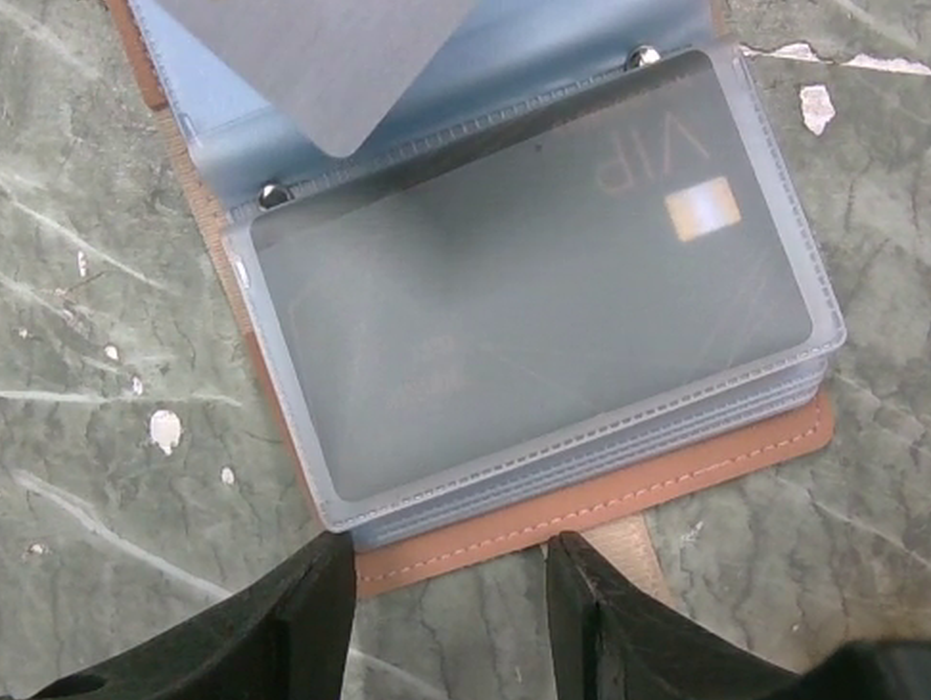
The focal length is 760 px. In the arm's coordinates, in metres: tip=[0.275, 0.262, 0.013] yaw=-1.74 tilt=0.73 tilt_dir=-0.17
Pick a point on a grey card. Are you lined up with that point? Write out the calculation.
Grey card: at (334, 62)
Going straight down, the gripper lands at: (462, 532)
Gap right in the picture: about -0.014 m
Gap up in the picture: about 0.071 m
Picture right, in the arm's axes = (cos(yaw), sin(yaw)) = (cos(-1.74), sin(-1.74)) = (-0.168, -0.986)
Picture up, in the arm's axes = (-sin(yaw), cos(yaw)) = (0.986, -0.168)
Move = gap right * picture right + gap up * picture up = -0.014 * (-0.168, -0.986) + 0.071 * (0.986, -0.168) = (0.072, 0.002) m
New position = tip + move = (0.275, 0.262) + (0.072, 0.002) = (0.347, 0.264) m
Distance to move = sqrt(0.072^2 + 0.002^2) = 0.072 m
Lined up (within 0.02 m)? 0.072 >= 0.02, so no
